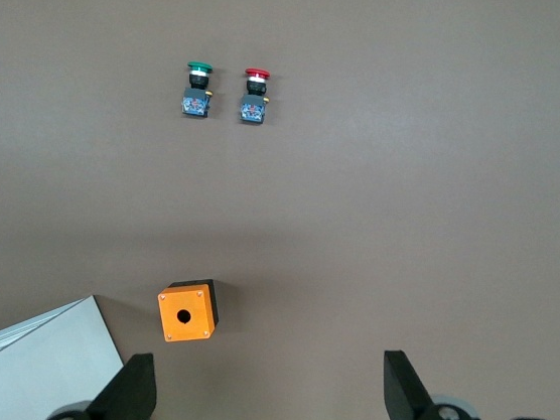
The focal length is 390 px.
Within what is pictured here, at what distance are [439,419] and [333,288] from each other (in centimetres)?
55.4

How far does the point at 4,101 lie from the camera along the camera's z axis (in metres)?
0.653

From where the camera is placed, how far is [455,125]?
1.975 ft

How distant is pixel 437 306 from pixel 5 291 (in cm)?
74.1

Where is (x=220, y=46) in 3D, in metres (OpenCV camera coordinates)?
(-0.093, -0.256, 0.618)

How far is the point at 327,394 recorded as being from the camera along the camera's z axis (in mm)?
668

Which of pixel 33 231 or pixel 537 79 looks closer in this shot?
pixel 537 79

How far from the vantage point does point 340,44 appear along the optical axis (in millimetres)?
603

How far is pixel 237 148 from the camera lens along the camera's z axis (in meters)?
0.634

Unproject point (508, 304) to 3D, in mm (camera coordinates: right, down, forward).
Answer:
(379, 157, 625)

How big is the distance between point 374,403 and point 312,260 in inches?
10.90

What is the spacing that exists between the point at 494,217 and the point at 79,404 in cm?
67.4

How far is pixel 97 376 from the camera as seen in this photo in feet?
1.973

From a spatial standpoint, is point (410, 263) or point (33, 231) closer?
point (410, 263)

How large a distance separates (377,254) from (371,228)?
0.045 metres

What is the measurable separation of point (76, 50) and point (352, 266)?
1.852ft

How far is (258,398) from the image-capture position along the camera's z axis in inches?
26.70

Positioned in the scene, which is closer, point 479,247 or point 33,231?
point 479,247

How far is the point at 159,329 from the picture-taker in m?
0.676

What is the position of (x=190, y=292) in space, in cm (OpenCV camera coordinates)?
(-13.6, 12.6, 59.9)

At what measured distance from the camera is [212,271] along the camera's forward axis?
659mm
